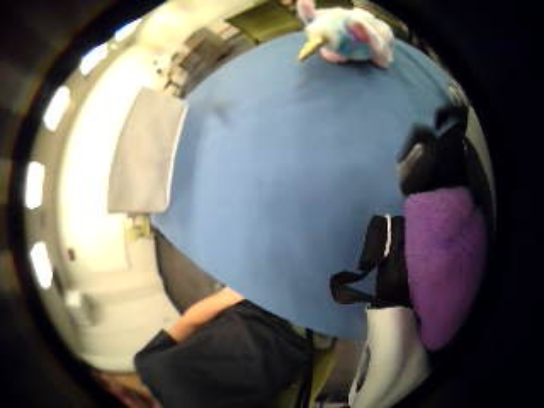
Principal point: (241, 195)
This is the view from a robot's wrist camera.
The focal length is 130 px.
the spot at [147, 109] depth from viewpoint: 0.24 meters
the spot at [194, 104] camera depth: 0.28 meters
camera depth of the spot at [255, 186]: 0.15 meters
the spot at [203, 237] z distance from camera: 0.20 meters
the spot at [172, 130] camera range: 0.29 meters
nearest to cam (the spot at [305, 177]|the spot at [230, 267]): The spot at [305, 177]
the spot at [194, 104]–the spot at [172, 130] distance: 0.09 meters
